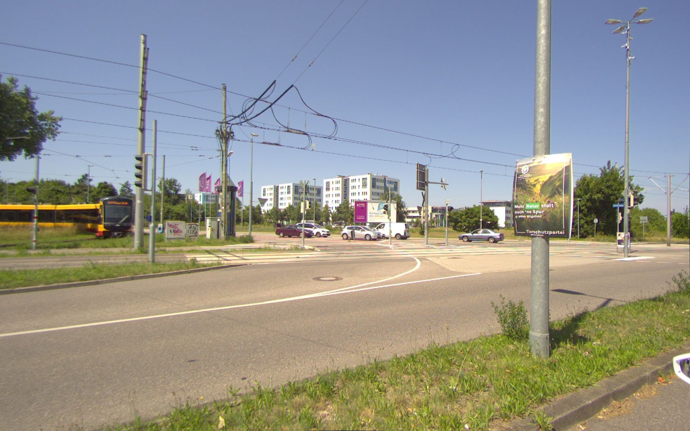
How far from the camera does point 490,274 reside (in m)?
10.2

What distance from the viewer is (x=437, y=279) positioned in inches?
353

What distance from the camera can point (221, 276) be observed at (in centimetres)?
971

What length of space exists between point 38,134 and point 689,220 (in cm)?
9608

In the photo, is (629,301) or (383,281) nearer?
(629,301)

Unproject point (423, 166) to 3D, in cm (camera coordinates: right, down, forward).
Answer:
(646, -423, 3011)

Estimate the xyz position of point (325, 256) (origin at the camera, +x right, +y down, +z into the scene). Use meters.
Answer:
(-0.99, 1.67, 15.85)

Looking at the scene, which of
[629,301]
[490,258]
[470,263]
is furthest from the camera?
[490,258]

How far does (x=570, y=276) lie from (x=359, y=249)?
11490mm

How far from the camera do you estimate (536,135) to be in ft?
12.3

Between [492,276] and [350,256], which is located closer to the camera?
[492,276]

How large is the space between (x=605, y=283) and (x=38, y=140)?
43840mm

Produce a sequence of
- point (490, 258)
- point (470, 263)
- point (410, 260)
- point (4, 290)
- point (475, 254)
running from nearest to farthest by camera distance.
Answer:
point (4, 290) < point (470, 263) < point (410, 260) < point (490, 258) < point (475, 254)

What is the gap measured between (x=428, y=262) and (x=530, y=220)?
9.94 metres

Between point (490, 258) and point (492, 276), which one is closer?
point (492, 276)

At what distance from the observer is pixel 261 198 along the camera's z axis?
99.4 feet

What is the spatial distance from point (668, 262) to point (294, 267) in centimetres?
1471

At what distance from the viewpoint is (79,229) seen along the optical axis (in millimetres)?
31965

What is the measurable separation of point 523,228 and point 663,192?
4583cm

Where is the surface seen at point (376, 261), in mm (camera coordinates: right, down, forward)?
(1102, 1594, 13592)

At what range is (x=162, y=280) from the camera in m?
8.99

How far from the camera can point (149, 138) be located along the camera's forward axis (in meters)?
11.2

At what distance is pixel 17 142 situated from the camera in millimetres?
29313
